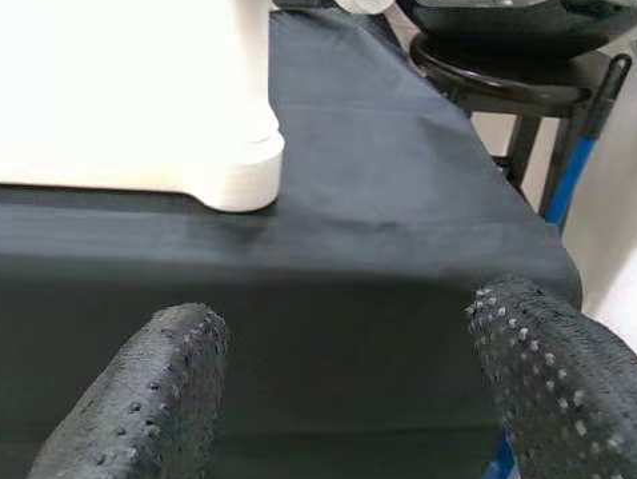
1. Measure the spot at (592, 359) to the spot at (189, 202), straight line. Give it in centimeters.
approx. 31.7 cm
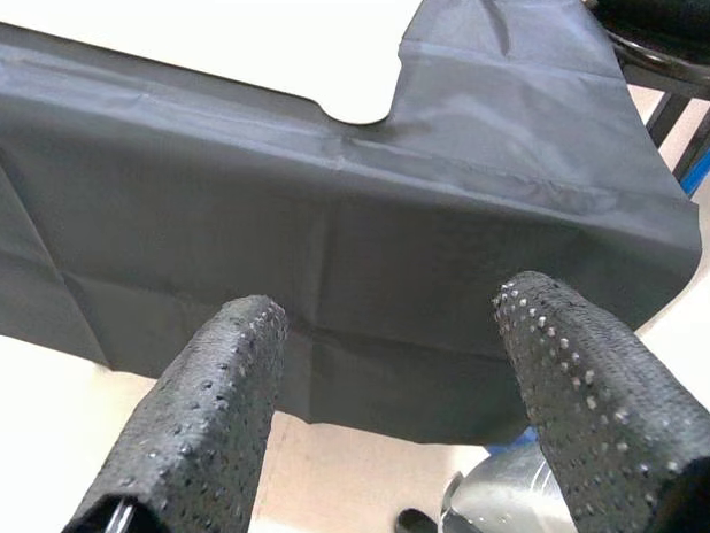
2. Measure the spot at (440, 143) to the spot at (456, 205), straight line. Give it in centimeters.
approx. 5.4 cm
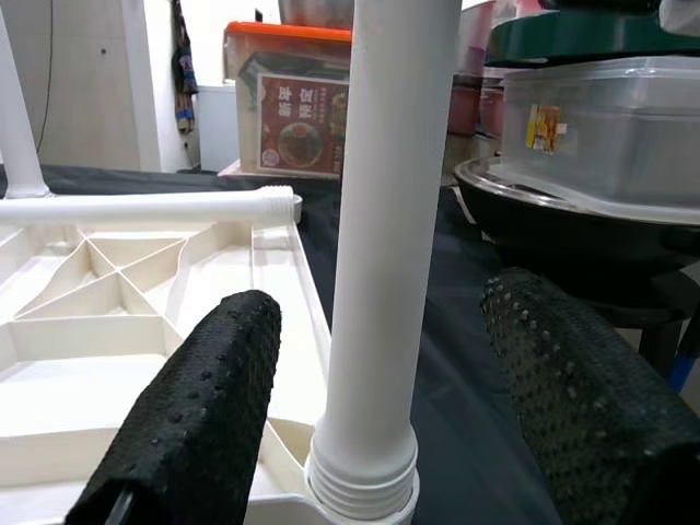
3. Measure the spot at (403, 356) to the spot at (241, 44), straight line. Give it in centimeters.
approx. 74.9 cm
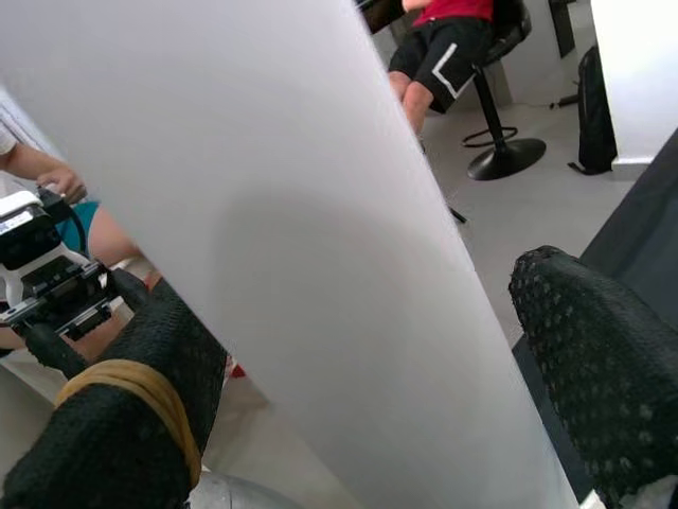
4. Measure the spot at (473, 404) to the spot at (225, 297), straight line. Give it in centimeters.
approx. 4.5 cm
